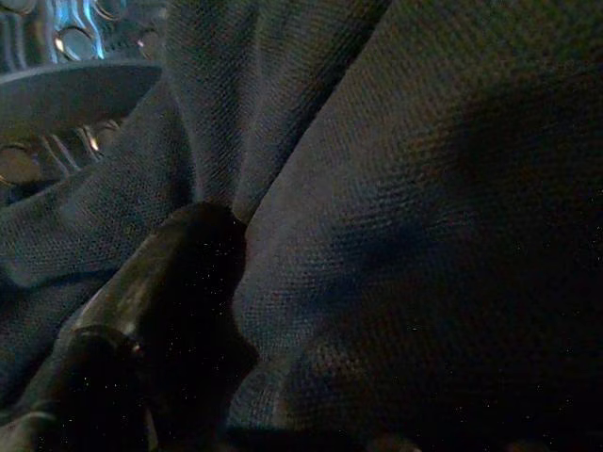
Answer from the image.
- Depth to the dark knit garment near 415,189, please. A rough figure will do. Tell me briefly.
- About 5 centimeters.
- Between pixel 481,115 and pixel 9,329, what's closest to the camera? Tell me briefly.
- pixel 481,115
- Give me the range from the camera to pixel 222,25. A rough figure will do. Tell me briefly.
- It's roughly 8 centimeters from the lens.
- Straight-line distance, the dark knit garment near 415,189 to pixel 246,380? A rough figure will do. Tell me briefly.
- Roughly 4 centimeters.
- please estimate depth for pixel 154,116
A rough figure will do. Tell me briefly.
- 9 centimeters or so.
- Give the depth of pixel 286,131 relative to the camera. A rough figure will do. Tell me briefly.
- Somewhere near 7 centimeters.
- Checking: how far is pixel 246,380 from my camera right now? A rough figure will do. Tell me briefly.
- Roughly 7 centimeters from the viewpoint.
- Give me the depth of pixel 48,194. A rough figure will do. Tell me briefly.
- Its depth is about 10 centimeters.
